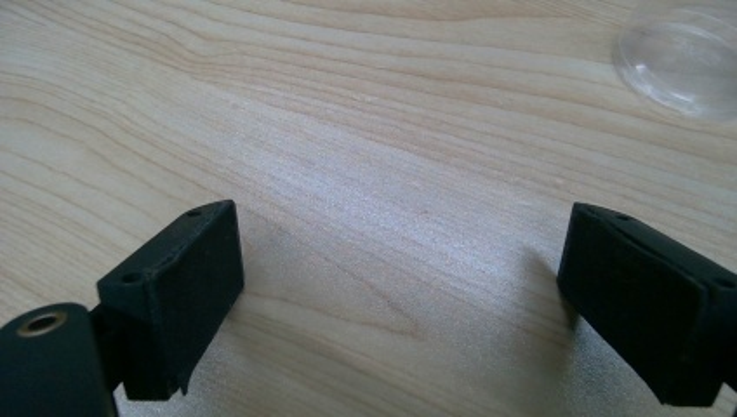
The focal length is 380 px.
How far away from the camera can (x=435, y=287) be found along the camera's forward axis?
3.89 inches

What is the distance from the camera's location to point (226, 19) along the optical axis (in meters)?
0.14

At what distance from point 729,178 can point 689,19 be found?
7.3 centimetres

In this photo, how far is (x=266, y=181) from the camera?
0.371ft

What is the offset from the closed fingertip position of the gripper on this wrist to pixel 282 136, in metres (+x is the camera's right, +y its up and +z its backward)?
(-0.036, 0.029, -0.008)

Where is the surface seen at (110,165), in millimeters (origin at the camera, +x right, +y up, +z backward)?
(-79, 13, -115)

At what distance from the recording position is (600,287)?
76 mm

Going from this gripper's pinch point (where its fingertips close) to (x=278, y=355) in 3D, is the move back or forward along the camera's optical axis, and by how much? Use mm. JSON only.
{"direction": "back", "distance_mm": 21}

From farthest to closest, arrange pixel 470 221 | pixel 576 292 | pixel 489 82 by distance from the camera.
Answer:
pixel 489 82 → pixel 470 221 → pixel 576 292

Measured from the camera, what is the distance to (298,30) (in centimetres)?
14.2

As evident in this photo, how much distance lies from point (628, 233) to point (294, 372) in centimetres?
7.7

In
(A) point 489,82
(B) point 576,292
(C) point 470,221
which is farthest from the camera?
(A) point 489,82

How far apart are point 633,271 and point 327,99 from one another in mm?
98

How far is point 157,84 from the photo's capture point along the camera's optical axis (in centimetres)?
13.0

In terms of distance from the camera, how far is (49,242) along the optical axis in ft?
0.34

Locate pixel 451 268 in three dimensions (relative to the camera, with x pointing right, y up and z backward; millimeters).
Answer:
(22, -16, -101)

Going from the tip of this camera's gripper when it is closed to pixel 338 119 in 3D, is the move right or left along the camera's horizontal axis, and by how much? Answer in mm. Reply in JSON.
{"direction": "left", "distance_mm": 19}

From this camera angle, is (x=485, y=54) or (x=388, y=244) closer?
(x=388, y=244)

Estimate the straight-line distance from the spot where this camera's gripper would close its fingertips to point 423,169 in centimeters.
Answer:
2.0

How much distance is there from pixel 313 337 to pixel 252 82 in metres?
0.09

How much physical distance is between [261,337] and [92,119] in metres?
0.09

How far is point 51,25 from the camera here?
144 mm

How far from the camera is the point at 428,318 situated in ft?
0.31

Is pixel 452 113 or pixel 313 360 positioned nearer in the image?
pixel 313 360

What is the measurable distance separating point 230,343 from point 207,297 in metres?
0.03

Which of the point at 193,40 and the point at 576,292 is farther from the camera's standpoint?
the point at 193,40

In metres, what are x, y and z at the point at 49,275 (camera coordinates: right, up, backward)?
(-0.085, -0.018, -0.100)
